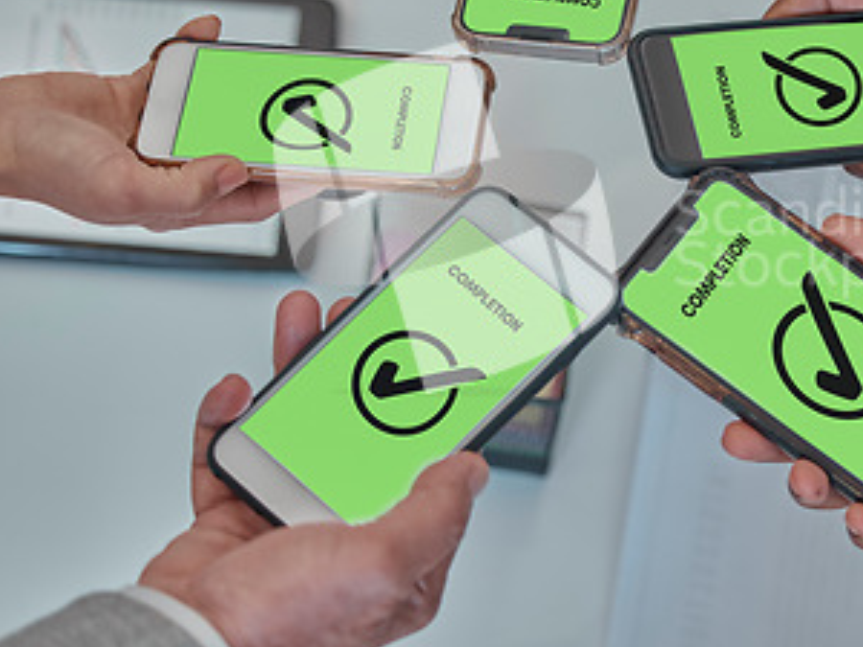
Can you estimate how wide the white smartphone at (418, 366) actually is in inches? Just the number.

2.6

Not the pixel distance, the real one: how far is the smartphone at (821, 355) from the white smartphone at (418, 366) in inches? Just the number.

5.5

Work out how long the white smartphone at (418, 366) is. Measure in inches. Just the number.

5.6

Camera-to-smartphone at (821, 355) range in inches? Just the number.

22.1

